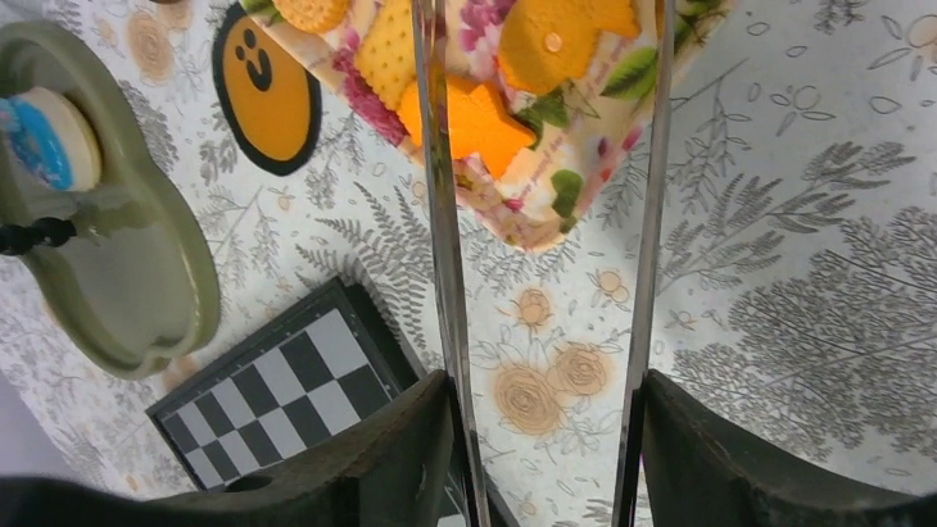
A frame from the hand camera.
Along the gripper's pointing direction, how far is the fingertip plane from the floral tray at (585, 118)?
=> 12.4cm ahead.
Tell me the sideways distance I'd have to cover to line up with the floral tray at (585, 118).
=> I'd say 1.6cm to the right.
